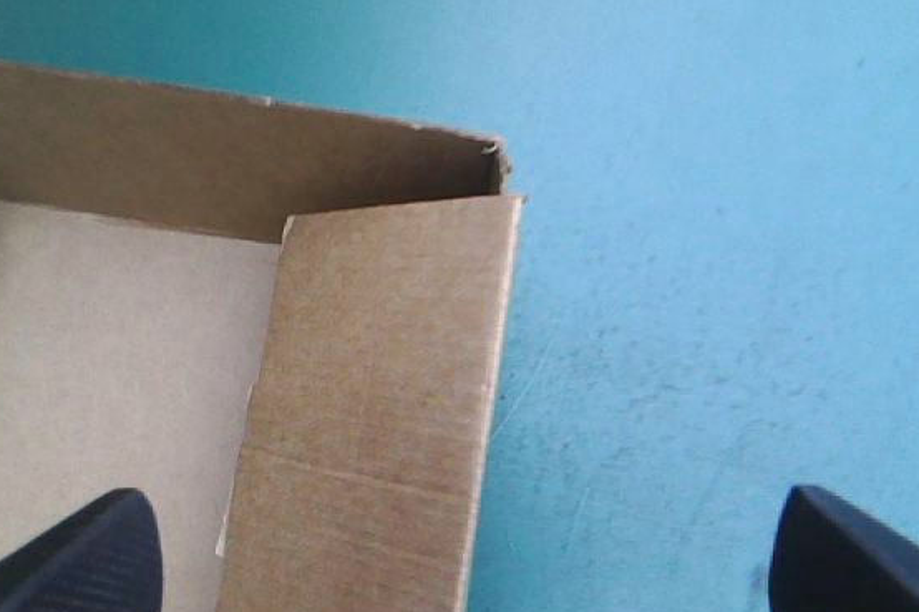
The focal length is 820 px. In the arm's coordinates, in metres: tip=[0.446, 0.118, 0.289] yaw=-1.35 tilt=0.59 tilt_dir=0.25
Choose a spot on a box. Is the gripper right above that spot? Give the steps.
Box: at (135, 151)
Where the gripper would land: (461, 535)
Gap right in the image ≈ -0.111 m
Gap up in the image ≈ 0.121 m
Image right, in the arm's axes = (cos(yaw), sin(yaw)) = (cos(-1.35), sin(-1.35)) = (0.219, -0.976)
Image up, in the arm's axes = (-sin(yaw), cos(yaw)) = (0.976, 0.219)
Move = gap right × image right + gap up × image up = -0.111 × (0.219, -0.976) + 0.121 × (0.976, 0.219) = (0.094, 0.135) m
Goal = tip + move = (0.446, 0.118) + (0.094, 0.135) = (0.540, 0.253) m
Length of the move = √(0.094² + 0.135²) = 0.165 m
Lined up (within 0.02 m)? 0.165 ≥ 0.02, so no
